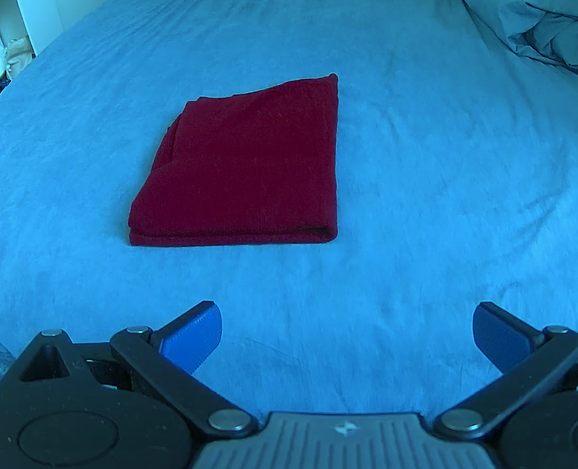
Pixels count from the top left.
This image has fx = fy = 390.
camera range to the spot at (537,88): 55 centimeters
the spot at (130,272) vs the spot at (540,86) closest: the spot at (130,272)
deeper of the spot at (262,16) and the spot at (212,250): the spot at (262,16)
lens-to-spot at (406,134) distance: 52 centimeters
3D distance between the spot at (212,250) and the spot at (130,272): 10 centimeters
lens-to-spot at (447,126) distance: 52 centimeters
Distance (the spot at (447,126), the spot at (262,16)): 64 centimeters
